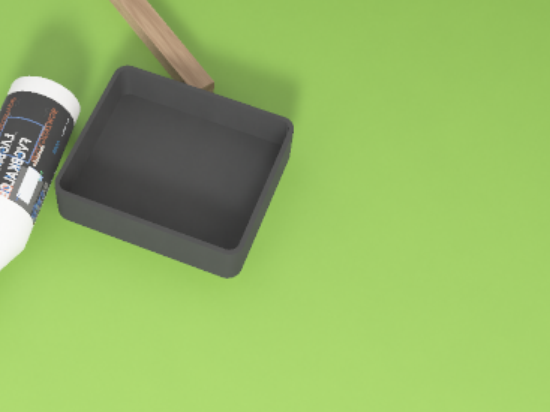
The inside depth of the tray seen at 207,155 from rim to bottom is 3.4 cm.
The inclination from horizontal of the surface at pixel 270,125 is 89°.
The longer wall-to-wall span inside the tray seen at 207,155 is 14.3 cm.
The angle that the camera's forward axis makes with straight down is 31°.
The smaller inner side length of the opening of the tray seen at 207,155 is 12.2 cm.
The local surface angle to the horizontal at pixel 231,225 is 0°.
